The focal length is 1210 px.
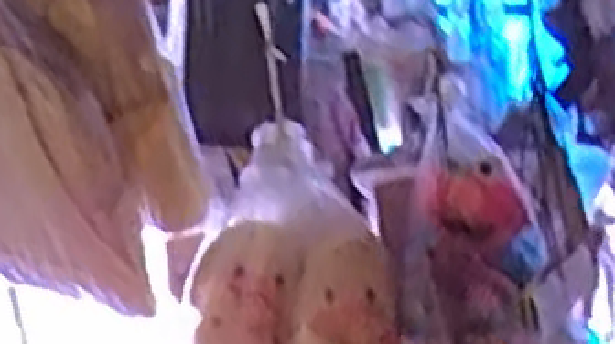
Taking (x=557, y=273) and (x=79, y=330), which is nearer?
(x=557, y=273)

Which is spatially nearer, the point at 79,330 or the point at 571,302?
the point at 571,302

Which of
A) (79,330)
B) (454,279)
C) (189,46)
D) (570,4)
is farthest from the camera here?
(189,46)

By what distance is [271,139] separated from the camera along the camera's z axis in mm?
1392

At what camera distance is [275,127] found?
1.400 metres

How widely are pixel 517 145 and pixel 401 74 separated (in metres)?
0.929

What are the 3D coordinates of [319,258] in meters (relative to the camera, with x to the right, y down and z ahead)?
(0.014, 0.102, 1.427)

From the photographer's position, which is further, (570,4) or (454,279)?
(570,4)

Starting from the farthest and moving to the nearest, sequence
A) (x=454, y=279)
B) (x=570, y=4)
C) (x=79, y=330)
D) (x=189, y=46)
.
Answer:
(x=189, y=46), (x=570, y=4), (x=79, y=330), (x=454, y=279)

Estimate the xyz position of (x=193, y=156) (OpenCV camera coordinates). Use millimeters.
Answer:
(-135, -19, 1464)

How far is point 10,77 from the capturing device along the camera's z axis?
4.654ft

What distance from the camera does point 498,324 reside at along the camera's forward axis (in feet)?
4.310

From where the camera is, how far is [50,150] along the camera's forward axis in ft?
4.753

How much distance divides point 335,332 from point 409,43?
1102 millimetres

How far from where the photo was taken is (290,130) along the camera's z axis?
1.401 metres

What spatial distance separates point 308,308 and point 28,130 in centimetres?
38.5

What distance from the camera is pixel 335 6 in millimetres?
2233

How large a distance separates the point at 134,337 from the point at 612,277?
0.856 m

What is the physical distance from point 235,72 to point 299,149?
0.509 meters

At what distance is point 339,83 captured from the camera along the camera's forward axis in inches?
77.75

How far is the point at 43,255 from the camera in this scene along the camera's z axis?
1489mm

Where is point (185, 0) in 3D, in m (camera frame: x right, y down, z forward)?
(-0.190, -0.269, 1.928)

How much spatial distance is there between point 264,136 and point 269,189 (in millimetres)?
61
